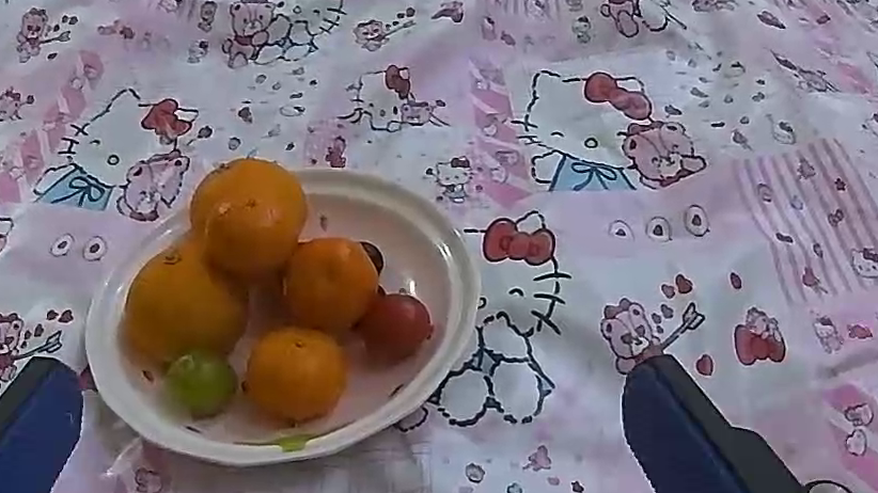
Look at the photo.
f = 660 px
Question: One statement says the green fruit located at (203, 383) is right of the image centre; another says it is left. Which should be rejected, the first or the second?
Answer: the first

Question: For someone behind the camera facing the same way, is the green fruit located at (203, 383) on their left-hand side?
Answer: yes

